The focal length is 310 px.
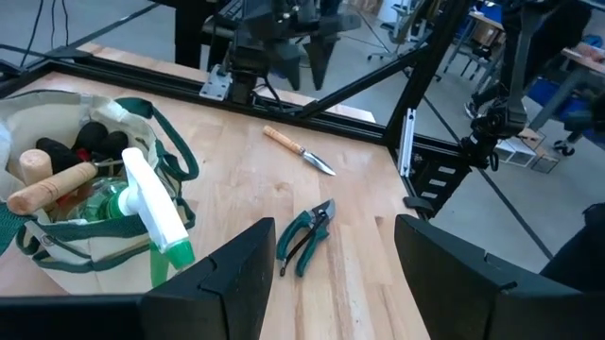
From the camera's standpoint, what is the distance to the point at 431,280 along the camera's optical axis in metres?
0.08

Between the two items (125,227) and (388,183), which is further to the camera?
(388,183)

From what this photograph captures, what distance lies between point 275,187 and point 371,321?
0.799 ft

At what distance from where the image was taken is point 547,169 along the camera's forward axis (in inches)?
125.64

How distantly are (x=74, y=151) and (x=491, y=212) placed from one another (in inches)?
100.51

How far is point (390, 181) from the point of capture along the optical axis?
2.001 ft

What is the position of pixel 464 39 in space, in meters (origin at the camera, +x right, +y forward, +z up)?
(2.603, 4.946, 2.188)

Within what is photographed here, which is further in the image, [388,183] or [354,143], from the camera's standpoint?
[354,143]

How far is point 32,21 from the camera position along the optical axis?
2566mm

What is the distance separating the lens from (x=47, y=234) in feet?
0.69

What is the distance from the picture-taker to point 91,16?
3.01 m

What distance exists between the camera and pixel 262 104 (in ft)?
2.21

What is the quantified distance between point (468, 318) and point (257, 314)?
0.169 feet

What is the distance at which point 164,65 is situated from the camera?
2.366 ft

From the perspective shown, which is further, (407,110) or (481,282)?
(407,110)

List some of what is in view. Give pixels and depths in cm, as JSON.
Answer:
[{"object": "wooden handle", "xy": [52, 186], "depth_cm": 20.2}]

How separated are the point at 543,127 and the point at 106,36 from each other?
474.7 centimetres

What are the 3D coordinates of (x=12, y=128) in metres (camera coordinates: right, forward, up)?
(-0.260, 0.269, 0.039)
